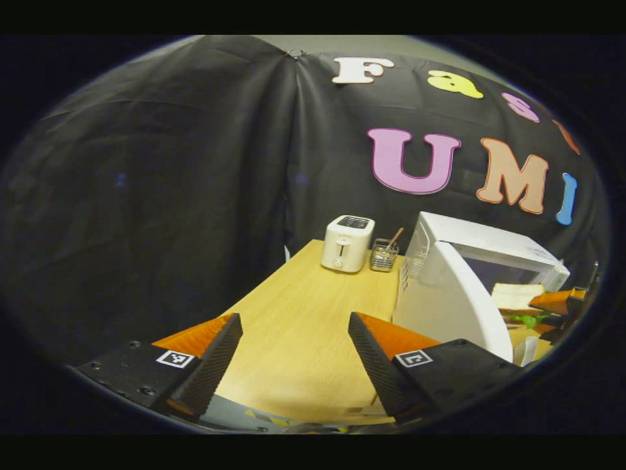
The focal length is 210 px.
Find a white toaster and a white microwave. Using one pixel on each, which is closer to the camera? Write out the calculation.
White toaster: at (350, 229), depth ≈ 53.3 cm
White microwave: at (466, 255), depth ≈ 24.9 cm
Depths: 24.9 < 53.3
Closer: white microwave
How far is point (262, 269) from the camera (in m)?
0.804
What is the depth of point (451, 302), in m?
0.179
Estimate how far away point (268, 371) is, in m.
0.254
